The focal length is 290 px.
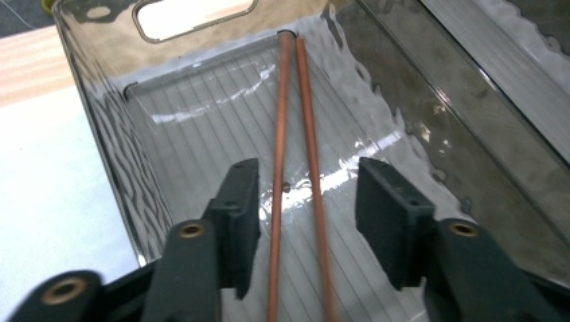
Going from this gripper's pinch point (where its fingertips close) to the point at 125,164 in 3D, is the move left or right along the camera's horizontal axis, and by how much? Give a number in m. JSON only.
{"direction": "left", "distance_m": 0.087}

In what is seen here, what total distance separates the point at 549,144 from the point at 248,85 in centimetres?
18.6

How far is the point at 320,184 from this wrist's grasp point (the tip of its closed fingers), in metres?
0.086

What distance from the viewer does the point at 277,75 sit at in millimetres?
234

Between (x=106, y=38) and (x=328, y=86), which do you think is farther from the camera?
(x=328, y=86)

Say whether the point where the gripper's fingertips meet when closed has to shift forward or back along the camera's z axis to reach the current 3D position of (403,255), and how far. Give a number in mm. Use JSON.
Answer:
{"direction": "back", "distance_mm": 39}

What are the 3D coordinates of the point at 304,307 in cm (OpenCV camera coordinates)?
(1.1, 8.5, 16.8)

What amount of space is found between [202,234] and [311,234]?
0.414 feet

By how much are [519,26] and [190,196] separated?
1.055ft

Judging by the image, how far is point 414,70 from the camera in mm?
152

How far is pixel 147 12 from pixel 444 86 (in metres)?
0.190

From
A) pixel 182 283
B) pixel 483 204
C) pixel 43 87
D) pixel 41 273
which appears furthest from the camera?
pixel 43 87

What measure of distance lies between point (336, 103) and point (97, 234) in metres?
0.186

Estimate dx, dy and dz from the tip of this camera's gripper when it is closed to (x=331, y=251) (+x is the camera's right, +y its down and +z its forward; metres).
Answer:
(0.019, 0.049, 0.068)

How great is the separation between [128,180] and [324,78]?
163 millimetres

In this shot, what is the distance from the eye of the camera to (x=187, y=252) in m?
0.062

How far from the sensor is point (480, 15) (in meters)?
0.279

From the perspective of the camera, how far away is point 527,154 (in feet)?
0.474

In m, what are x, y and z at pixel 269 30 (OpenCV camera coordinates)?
(-0.013, -0.110, 0.244)

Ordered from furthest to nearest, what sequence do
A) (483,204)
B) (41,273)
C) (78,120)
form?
1. (78,120)
2. (41,273)
3. (483,204)

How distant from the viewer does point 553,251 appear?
0.123 m

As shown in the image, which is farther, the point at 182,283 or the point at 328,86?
the point at 328,86

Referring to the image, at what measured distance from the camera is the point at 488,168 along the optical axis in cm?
13.5

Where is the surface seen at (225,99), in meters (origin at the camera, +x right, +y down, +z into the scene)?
(-0.046, -0.047, 0.222)

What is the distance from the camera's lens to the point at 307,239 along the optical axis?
0.184 m

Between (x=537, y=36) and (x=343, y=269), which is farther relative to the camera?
(x=537, y=36)

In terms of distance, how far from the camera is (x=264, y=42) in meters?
0.245
